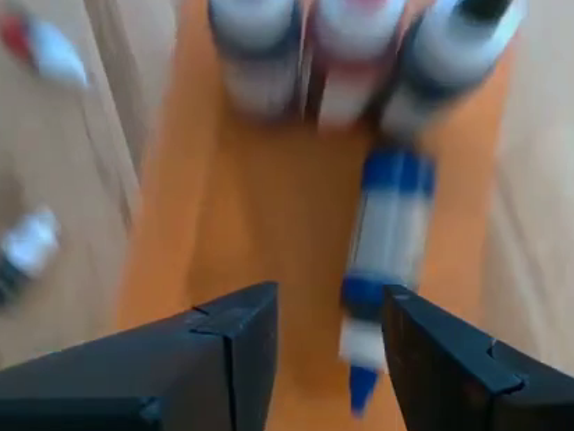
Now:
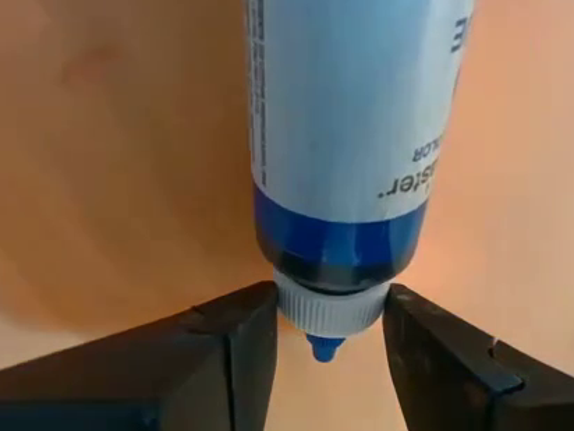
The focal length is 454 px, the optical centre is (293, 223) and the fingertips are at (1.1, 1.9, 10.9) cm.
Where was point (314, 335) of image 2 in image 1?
[353, 366]
